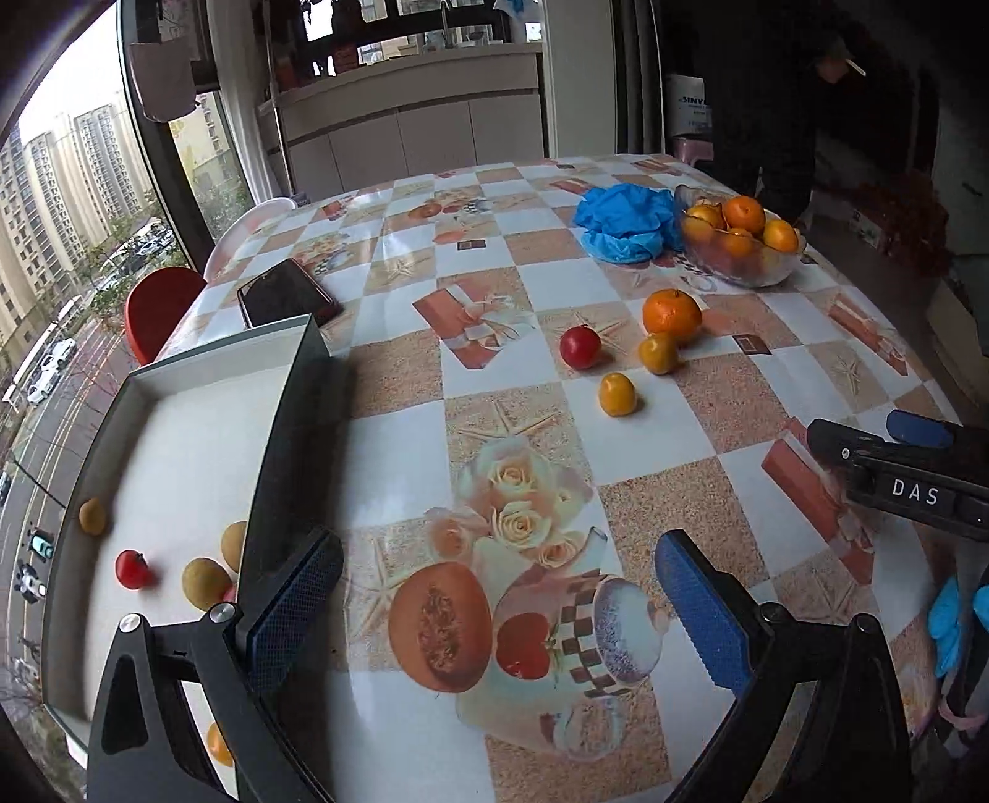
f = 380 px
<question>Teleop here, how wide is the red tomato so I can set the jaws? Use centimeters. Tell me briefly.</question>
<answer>2 centimeters or so.</answer>
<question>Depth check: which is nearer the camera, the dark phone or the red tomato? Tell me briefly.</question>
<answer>The red tomato is nearer.</answer>
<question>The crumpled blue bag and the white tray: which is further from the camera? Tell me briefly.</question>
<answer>The crumpled blue bag.</answer>
